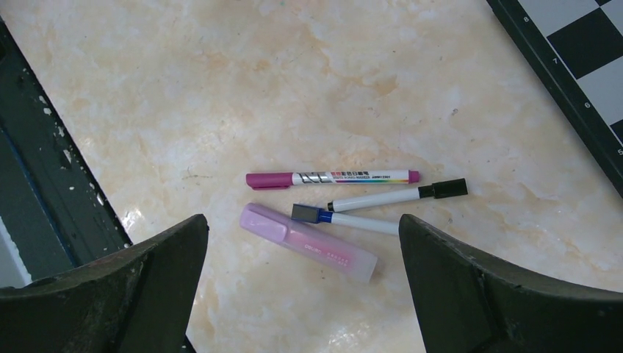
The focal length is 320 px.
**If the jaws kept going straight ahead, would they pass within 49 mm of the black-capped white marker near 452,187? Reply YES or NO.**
NO

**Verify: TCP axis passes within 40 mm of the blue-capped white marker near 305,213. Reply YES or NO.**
NO

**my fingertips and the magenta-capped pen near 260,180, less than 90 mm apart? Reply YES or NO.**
NO

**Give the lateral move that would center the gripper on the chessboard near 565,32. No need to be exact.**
174 mm right

